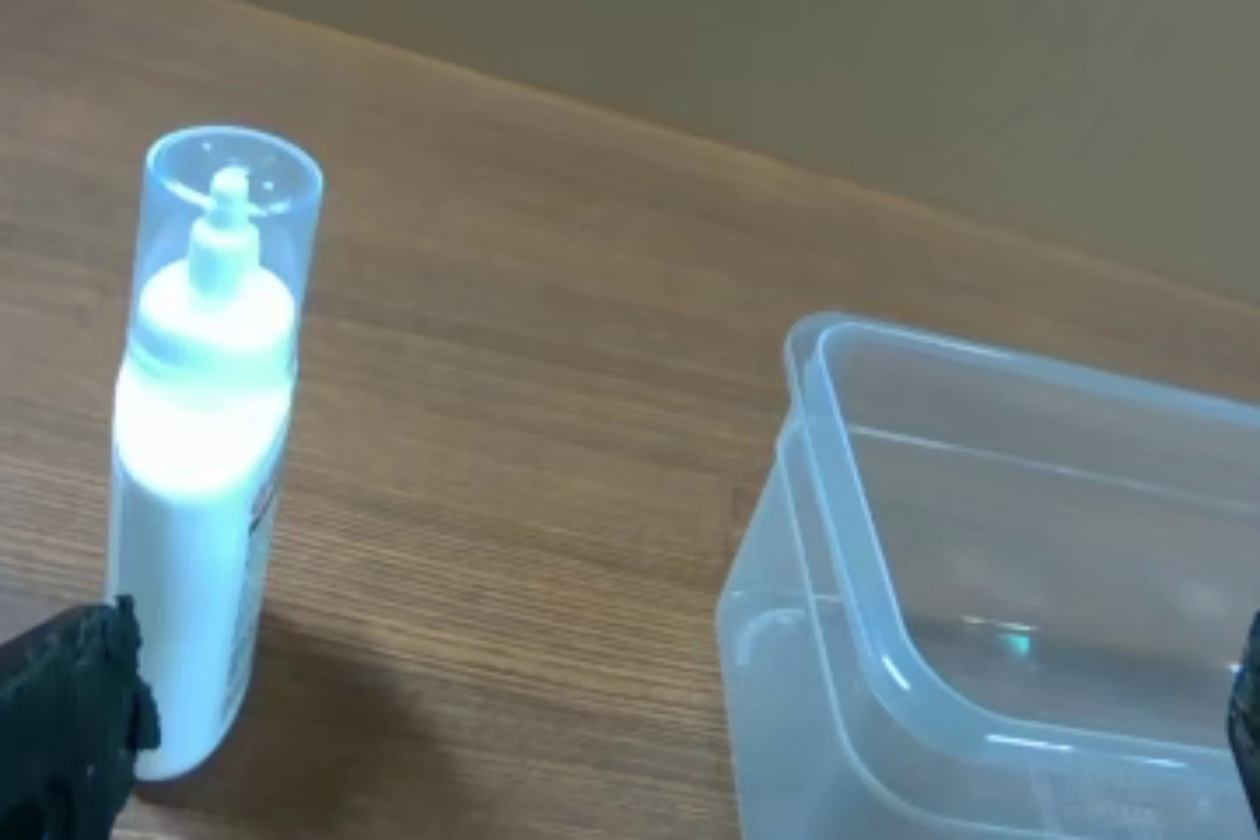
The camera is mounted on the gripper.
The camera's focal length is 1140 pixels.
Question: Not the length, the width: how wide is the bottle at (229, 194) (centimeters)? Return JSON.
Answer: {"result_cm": 2.8}

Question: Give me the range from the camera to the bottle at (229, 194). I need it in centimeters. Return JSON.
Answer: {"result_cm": 19.8}

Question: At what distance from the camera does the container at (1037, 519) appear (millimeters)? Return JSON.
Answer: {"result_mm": 345}

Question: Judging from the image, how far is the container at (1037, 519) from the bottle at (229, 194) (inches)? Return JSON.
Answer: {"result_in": 9.9}

